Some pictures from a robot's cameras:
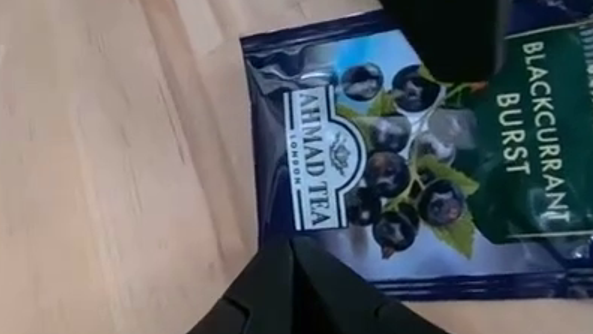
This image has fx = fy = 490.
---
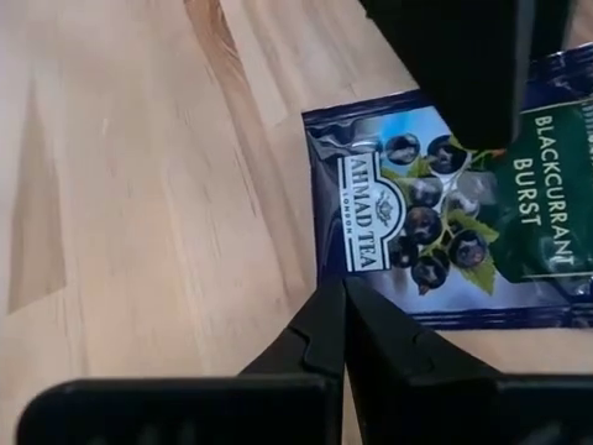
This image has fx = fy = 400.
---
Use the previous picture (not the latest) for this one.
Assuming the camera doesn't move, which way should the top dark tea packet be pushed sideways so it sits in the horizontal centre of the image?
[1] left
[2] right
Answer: 1
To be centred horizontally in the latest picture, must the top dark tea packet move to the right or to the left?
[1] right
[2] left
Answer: 2
